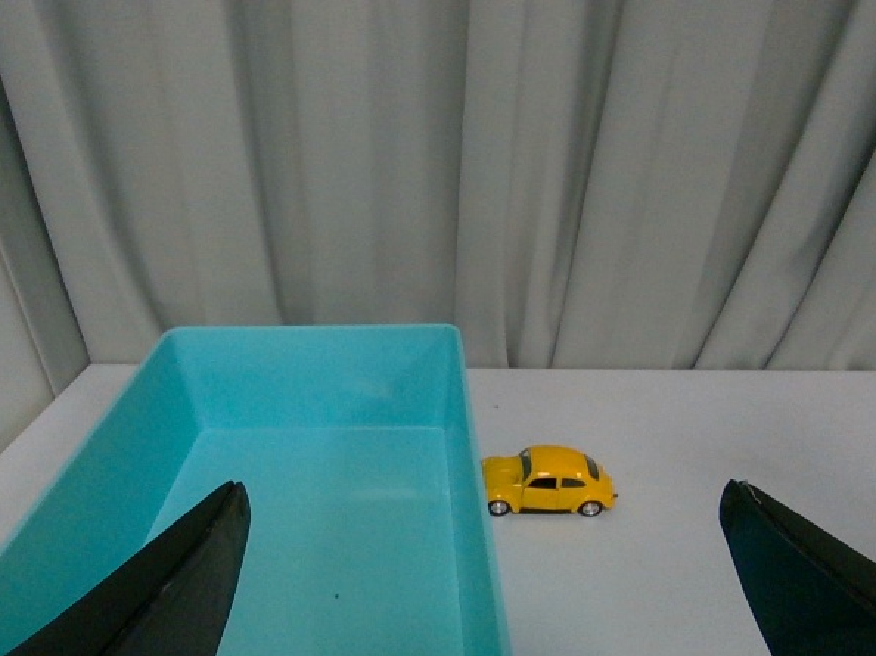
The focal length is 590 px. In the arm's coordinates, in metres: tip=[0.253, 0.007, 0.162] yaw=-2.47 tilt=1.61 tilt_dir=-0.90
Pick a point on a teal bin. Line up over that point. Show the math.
Teal bin: at (460, 386)
Going straight down, the gripper lands: below the image
Error right in the image ~ 0.021 m
Error up in the image ~ 0.281 m
Image right, in the arm's axes = (cos(yaw), sin(yaw)) = (cos(-2.47), sin(-2.47)) = (-0.783, -0.622)
Image up, in the arm's axes = (-sin(yaw), cos(yaw)) = (0.622, -0.783)
Move = error right * image right + error up * image up = 0.021 * (-0.783, -0.622) + 0.281 * (0.622, -0.783) = (0.158, -0.233) m
New position = tip + move = (0.253, 0.007) + (0.158, -0.233) = (0.411, -0.226) m
Distance to move = sqrt(0.158**2 + (-0.233)**2) = 0.282 m
Already lined up (within 0.02 m)? 0.282 >= 0.02, so no
